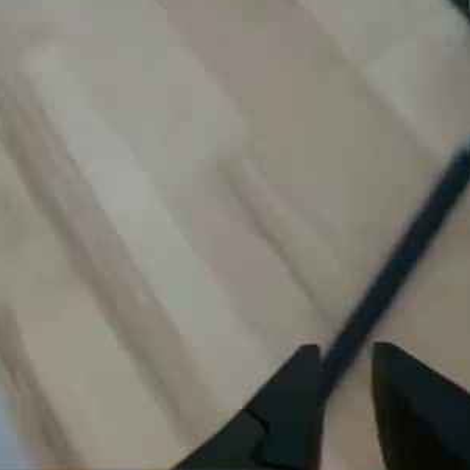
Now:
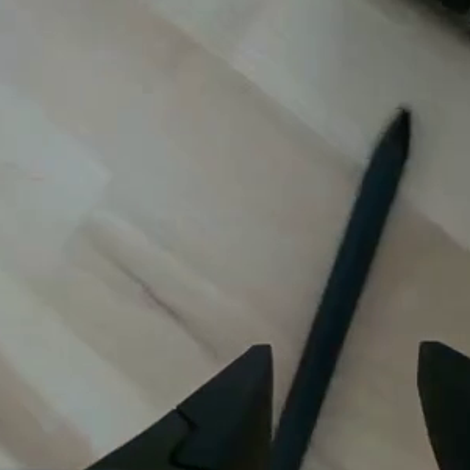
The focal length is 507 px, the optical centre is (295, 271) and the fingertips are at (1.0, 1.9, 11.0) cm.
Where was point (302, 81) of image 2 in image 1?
[411, 94]
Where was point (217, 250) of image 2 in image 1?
[316, 199]
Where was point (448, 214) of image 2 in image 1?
out of view
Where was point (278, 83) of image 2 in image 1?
[393, 92]
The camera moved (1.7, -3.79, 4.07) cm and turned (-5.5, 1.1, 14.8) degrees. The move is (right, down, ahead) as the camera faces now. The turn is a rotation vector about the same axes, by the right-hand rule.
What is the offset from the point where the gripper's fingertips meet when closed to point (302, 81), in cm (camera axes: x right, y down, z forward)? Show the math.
In image 1: (411, 94)
Lens distortion: small
Corrected for the turn = (411, 94) rotated by (5.5, -1.1, -14.8) degrees = (348, 15)
Parallax in y = 15 - 81 = -66 px
Pixels from centre = 15 - 271 = -256 px
Depth = (focal length · move down - pixels from centre · move ahead) / parallax = (507 · (-3.79) - (-256) · 4.07) / (-66) = (-1921.53 - (-1041.92)) / (-66) = -879.61 / (-66) = 13.3 cm
Right of the camera = (x - centre x) · depth / focal length = (302 - 295) · 13.3 / 507 = 0.2 cm
Down from the camera = (y - centre y) · depth / focal length = (81 - 271) · 13.3 / 507 = -5.0 cm
Offset = (right, down, depth) - fingertips = (0.2, -5.0, 13.3) - (1.0, 1.9, 11.0) = (-0.8, -6.9, 2.3) cm
Between the fingers? no
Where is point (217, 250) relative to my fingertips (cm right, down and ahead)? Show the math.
In image 1: (316, 199)
Lens distortion: small
Corrected for the turn = (316, 199) rotated by (5.5, -1.1, -14.8) degrees = (281, 147)
Parallax in y = 147 - 250 = -103 px
Pixels from centre = 147 - 271 = -124 px
Depth = (focal length · move down - pixels from centre · move ahead) / parallax = (507 · (-3.79) - (-124) · 4.07) / (-103) = (-1921.53 - (-504.68)) / (-103) = -1416.85 / (-103) = 13.8 cm
Right of the camera = (x - centre x) · depth / focal length = (217 - 295) · 13.8 / 507 = -2.1 cm
Down from the camera = (y - centre y) · depth / focal length = (250 - 271) · 13.8 / 507 = -0.6 cm
Offset = (right, down, depth) - fingertips = (-2.1, -0.6, 13.8) - (1.0, 1.9, 11.0) = (-3.1, -2.5, 2.8) cm
Between the fingers? no
